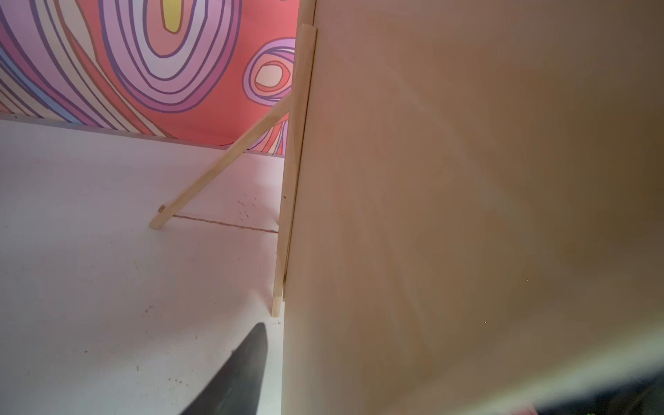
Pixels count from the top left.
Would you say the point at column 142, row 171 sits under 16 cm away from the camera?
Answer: no
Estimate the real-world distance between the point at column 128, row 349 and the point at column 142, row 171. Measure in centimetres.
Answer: around 25.9 cm
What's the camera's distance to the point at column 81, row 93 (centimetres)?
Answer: around 36.7 cm
